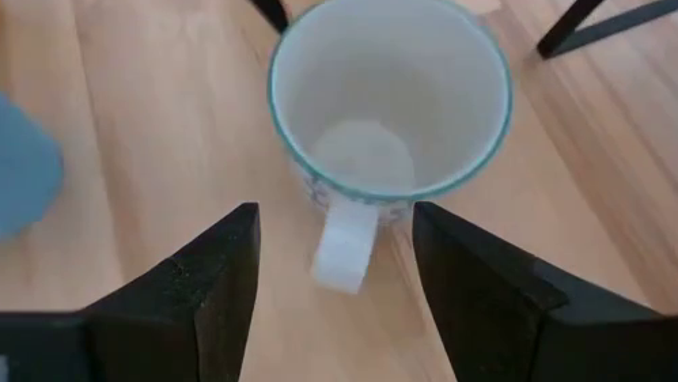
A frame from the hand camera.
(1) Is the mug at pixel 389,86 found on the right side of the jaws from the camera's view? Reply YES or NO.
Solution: YES
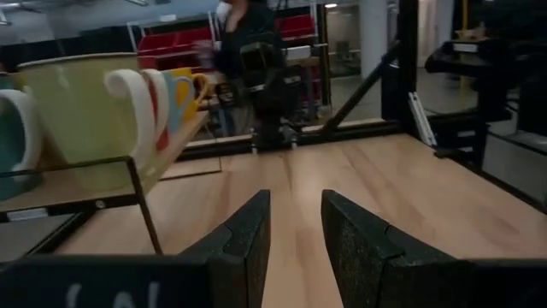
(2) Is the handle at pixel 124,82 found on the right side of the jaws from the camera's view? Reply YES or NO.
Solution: NO
